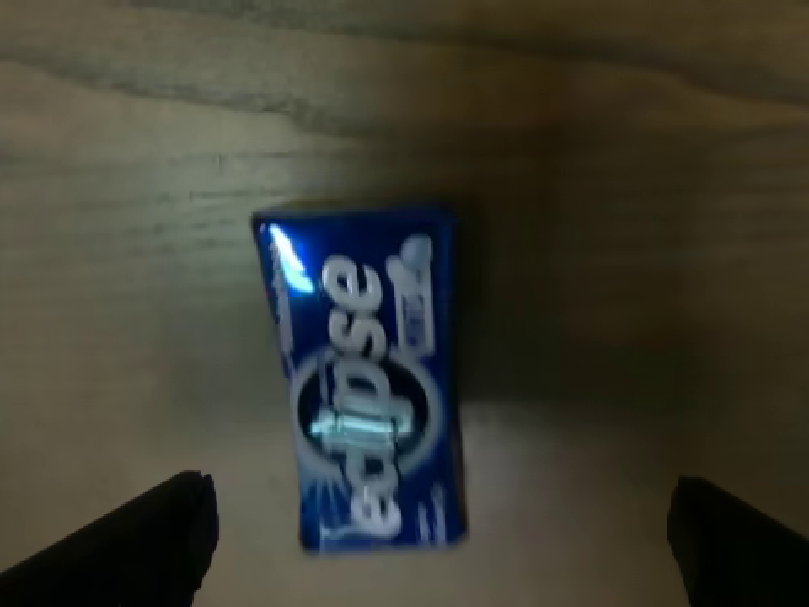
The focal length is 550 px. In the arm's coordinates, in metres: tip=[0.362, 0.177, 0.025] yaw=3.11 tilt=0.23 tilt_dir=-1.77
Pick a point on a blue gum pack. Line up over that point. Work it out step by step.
Blue gum pack: at (364, 380)
Spot straight below the gripper: (448, 437)
Error right in the image ≈ -0.017 m
Error up in the image ≈ 0.013 m
Image right, in the arm's axes = (cos(yaw), sin(yaw)) = (cos(3.11), sin(3.11)) = (-1.000, 0.032)
Image up, in the arm's axes = (-sin(yaw), cos(yaw)) = (-0.032, -1.000)
Move = error right × image right + error up × image up = -0.017 × (-1.000, 0.032) + 0.013 × (-0.032, -1.000) = (0.017, -0.014) m
Target = tip + move = (0.362, 0.177) + (0.017, -0.014) = (0.379, 0.163) m
Length of the move = √(0.017² + (-0.014)²) = 0.022 m
Lined up before the move (within 0.02 m)? 0.022 ≥ 0.02, so no
